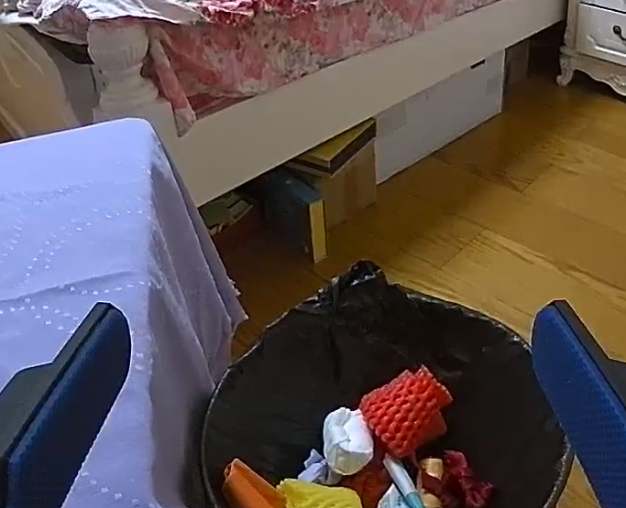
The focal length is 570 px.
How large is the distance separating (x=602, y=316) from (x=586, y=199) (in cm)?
41.7

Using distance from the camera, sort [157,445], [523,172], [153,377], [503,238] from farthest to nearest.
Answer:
1. [523,172]
2. [503,238]
3. [153,377]
4. [157,445]

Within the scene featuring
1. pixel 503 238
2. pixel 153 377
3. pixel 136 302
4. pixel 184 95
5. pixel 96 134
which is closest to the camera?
pixel 153 377

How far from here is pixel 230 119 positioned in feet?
3.237

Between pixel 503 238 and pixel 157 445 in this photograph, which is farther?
pixel 503 238

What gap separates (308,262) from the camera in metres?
1.253

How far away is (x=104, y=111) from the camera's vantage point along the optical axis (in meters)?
0.803

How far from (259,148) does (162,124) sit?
0.272 metres

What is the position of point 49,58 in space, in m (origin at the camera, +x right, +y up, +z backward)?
(-0.536, 0.374, -0.997)

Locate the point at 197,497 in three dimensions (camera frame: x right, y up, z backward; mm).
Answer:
(-80, -173, -366)

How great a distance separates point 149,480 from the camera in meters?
0.239

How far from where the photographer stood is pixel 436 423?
45.3 centimetres

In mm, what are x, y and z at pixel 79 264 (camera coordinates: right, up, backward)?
(-158, -11, -361)

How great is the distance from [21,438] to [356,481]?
41.0 centimetres

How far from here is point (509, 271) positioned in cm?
118.7

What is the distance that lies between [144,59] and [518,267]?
2.871ft

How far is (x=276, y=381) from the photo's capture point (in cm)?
47.4

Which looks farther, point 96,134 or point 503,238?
point 503,238

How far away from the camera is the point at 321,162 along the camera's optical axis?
46.94 inches

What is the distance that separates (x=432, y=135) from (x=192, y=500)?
1342mm

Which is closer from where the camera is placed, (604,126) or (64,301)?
(64,301)

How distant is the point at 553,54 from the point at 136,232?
202.8 cm

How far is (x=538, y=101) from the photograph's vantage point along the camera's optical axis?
5.885ft
